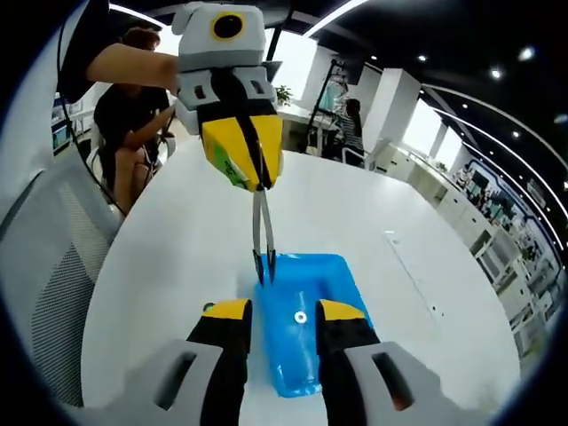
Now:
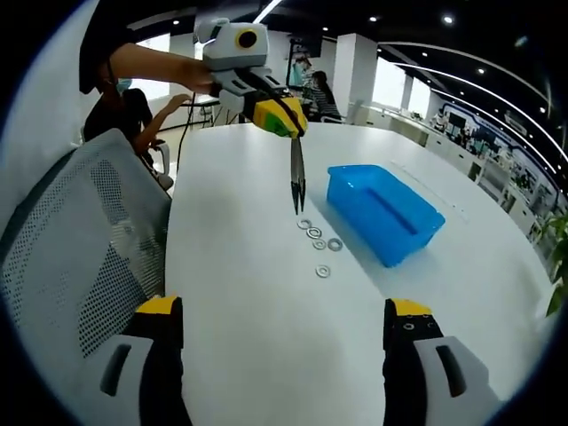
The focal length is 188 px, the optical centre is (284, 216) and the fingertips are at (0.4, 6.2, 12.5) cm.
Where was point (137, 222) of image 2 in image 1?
[81, 254]
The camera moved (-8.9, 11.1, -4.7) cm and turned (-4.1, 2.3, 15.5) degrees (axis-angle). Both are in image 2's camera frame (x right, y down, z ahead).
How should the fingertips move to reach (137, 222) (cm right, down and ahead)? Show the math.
In image 1: (81, 254)
Lens distortion: too large to triangulate
Depth by eye: about 19.6 cm
Right of the camera: about -20.0 cm
Down from the camera: about 0.8 cm
From the fingertips = (right, down, depth) - fingertips = (-20.0, 0.8, 19.6) - (0.4, 6.2, 12.5) = (-20.4, -5.4, 7.1) cm
Between the fingers? no
